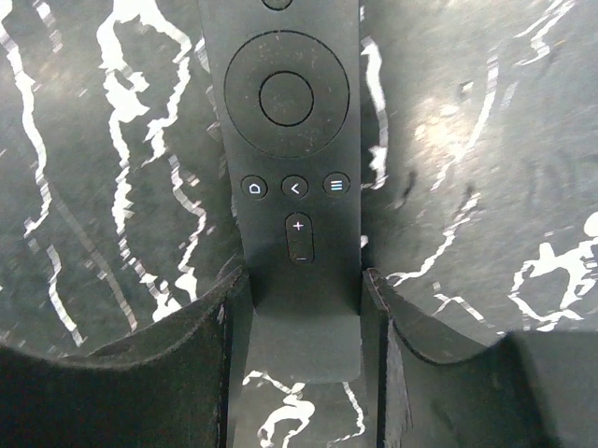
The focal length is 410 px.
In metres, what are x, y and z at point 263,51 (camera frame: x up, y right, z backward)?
(0.042, -0.009, -0.099)

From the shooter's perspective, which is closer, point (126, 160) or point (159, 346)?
point (159, 346)

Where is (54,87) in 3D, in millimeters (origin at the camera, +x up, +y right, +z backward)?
(40, -71, -123)

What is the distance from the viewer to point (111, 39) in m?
0.114

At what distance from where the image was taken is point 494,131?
117 mm

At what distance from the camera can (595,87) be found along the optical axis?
107 millimetres

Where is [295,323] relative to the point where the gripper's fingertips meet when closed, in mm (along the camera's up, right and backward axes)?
(-18, -4, -2)

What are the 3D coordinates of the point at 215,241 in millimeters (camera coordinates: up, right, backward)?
(-6, -30, -148)

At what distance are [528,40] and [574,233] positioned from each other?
0.227 feet

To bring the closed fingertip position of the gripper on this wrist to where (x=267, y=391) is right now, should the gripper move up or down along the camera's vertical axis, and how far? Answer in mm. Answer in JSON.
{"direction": "down", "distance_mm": 61}

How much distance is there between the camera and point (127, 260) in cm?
15.7

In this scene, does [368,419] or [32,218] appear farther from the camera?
[368,419]

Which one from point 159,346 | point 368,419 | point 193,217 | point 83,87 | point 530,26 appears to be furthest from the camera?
point 368,419

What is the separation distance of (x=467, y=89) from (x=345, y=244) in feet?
0.192

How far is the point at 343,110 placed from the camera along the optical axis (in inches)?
4.20

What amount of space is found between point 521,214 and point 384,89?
0.209ft

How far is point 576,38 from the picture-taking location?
0.333ft

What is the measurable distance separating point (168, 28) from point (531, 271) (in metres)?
0.143

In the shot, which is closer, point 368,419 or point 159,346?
point 159,346

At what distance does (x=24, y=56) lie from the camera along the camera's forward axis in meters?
0.119

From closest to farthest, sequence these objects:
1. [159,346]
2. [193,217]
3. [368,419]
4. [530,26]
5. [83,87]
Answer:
[159,346]
[530,26]
[83,87]
[193,217]
[368,419]

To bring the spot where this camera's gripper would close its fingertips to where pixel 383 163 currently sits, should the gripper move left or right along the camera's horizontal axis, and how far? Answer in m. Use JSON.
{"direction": "right", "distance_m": 0.024}

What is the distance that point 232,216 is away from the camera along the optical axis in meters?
0.142

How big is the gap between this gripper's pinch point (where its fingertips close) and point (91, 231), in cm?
7.9

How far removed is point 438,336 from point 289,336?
8.4cm

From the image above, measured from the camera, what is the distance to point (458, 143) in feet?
0.393

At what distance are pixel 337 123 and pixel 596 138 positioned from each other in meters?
0.079
